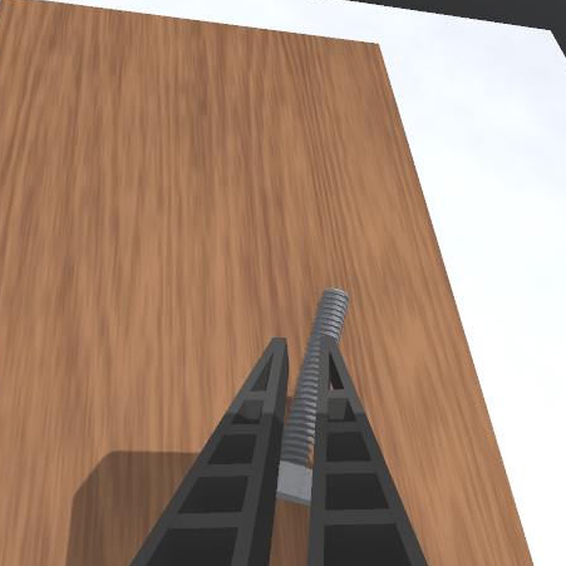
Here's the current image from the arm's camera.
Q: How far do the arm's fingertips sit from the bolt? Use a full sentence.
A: From the end effector fingertips to the bolt it is 54 millimetres.
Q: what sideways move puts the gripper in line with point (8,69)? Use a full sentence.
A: The sideways correction needed to align the end effector with point (8,69) is 147 millimetres to the left.
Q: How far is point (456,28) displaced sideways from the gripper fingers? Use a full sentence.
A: I need to move sideways to line up with point (456,28), and the move is 96 millimetres to the right.
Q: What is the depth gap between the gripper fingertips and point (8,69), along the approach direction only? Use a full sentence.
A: Only counting the approach direction, point (8,69) is forward of the fingertip plane by 151 millimetres.
